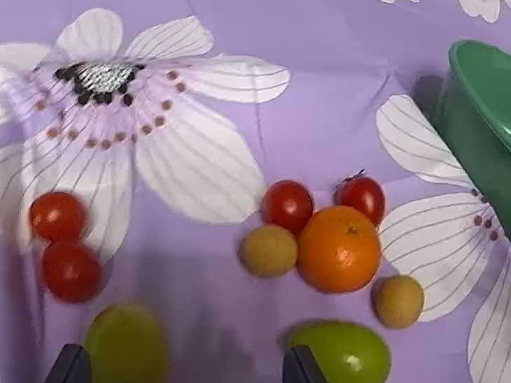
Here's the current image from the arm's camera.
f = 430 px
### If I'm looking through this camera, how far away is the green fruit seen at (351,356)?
About 6.4 inches.

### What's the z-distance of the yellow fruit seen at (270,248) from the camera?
About 7.7 inches.

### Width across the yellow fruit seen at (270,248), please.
About 1.1 inches.

